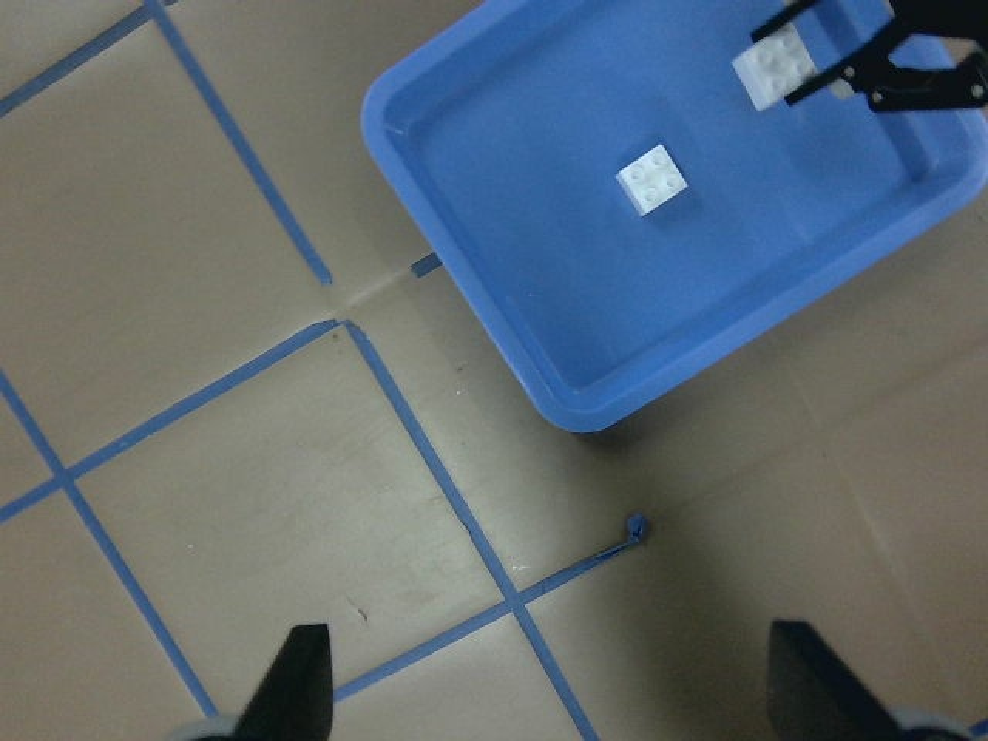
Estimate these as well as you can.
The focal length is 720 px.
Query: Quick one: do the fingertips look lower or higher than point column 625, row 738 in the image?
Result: higher
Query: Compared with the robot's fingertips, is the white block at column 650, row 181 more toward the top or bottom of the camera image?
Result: top
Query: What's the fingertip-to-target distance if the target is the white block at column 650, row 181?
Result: 0.361 m
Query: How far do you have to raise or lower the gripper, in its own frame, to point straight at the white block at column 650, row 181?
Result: 0.146 m up
